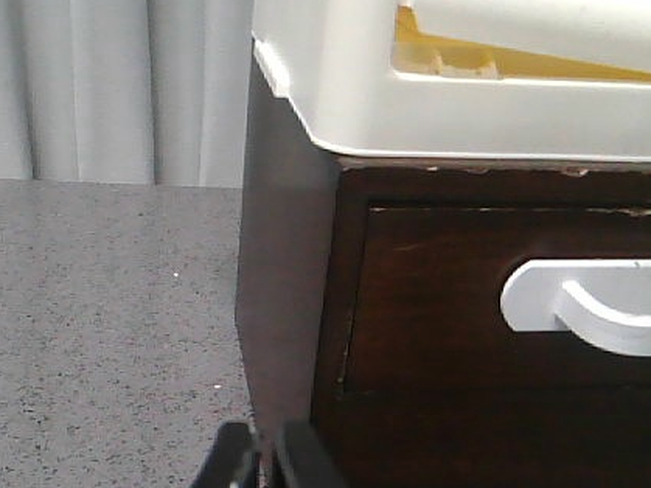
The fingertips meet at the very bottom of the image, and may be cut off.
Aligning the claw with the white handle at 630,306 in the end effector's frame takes 137mm right and 46mm down.
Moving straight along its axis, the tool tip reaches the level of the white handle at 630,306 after 164mm.
